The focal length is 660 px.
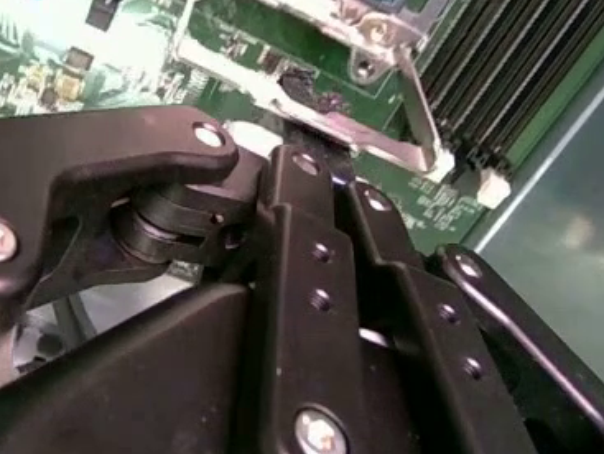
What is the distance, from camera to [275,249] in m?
0.091

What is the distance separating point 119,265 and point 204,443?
0.046m

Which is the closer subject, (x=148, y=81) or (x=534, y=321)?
(x=534, y=321)

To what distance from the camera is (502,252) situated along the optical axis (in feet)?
0.705

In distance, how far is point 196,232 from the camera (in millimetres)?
111

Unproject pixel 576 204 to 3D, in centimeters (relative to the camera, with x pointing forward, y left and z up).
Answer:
(19.2, -7.8, 0.7)

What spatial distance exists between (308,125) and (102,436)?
10.3 cm

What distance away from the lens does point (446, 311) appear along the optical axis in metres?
0.099

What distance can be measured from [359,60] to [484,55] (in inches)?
1.42

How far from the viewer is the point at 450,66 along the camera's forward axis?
0.193 meters

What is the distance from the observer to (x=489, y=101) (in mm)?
199

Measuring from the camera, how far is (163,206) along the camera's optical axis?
0.106 meters

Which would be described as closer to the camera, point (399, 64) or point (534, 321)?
point (534, 321)

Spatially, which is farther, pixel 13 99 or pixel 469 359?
pixel 13 99

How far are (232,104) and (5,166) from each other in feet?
0.403

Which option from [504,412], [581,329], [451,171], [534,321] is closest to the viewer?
[504,412]

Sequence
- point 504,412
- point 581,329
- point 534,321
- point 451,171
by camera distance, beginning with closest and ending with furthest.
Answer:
point 504,412 < point 534,321 < point 581,329 < point 451,171

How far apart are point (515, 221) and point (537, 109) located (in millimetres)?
36

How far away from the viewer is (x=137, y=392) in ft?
0.219

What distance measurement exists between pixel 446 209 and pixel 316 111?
8.3 centimetres

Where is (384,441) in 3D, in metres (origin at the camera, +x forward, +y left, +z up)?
(0.079, -0.009, -0.025)

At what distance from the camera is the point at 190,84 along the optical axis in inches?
7.54

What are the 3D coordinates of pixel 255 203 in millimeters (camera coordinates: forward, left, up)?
(116, 8, 4)
